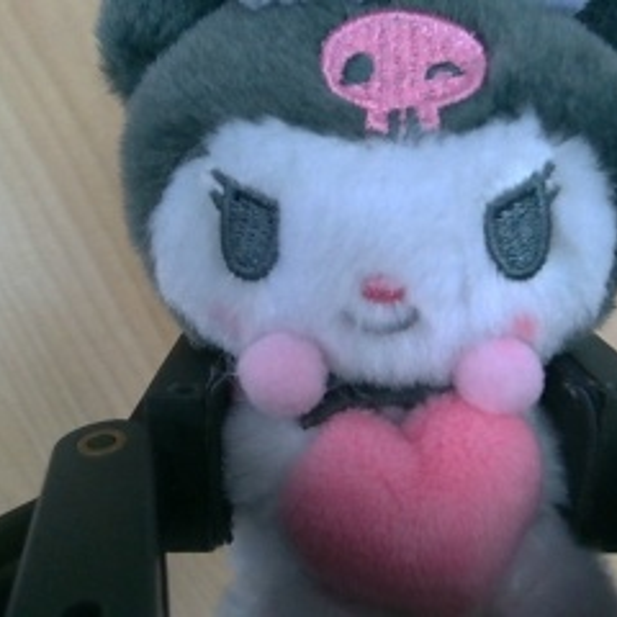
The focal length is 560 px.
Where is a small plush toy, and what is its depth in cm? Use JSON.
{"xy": [392, 158], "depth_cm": 6.9}
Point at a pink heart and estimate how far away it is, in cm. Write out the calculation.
Position in the image: (410, 497)
Edges: (299, 464), (519, 534)
Apparent span = sqrt((519 - 299)^2 + (534 - 464)^2) = 231 px
Real span: about 2.9 cm
Depth = focal length * real span / apparent span = 560 * 2.9 / 231 = 7.0 cm
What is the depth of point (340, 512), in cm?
6.9
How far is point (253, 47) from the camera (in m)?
0.07
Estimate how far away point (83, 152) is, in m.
0.24
